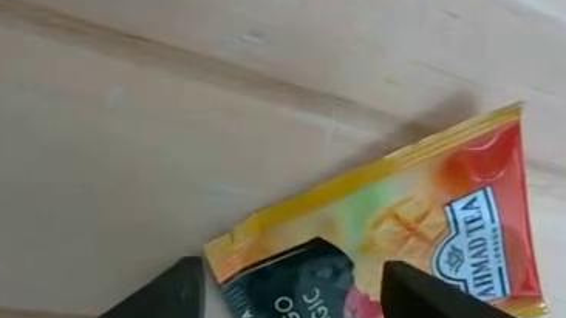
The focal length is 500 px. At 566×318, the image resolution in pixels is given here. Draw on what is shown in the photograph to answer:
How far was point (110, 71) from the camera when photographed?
2.95 inches

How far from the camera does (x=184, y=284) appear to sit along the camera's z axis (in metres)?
0.087

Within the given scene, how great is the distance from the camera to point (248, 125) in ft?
0.273

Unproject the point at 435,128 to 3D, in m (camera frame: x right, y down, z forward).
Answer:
(0.028, -0.005, 0.096)

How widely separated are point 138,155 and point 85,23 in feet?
0.071

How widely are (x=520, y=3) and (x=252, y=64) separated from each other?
5.1 centimetres

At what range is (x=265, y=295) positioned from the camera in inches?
3.54

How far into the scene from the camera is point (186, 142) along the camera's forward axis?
0.081m

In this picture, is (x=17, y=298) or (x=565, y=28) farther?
(x=565, y=28)

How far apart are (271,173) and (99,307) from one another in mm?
38

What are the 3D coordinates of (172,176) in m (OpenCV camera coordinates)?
(-0.018, 0.003, 0.081)

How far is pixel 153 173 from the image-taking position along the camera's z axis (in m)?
0.081

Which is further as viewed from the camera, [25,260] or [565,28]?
[565,28]

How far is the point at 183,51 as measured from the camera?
0.259 feet

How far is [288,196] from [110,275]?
0.033 meters

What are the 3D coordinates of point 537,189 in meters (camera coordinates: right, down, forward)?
(0.052, 0.006, 0.106)

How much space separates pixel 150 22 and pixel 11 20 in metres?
0.020

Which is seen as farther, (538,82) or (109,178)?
(538,82)

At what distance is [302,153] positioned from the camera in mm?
87

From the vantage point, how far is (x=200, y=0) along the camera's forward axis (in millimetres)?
80
